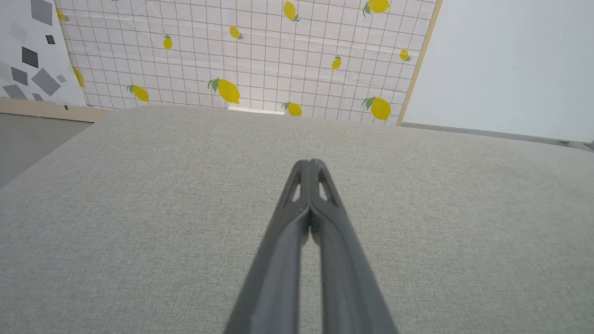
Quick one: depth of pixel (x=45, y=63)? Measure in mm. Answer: approximately 913 millimeters
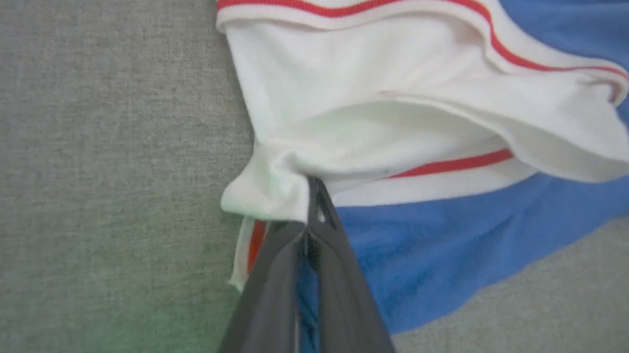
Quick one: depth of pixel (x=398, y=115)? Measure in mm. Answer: approximately 99 millimeters
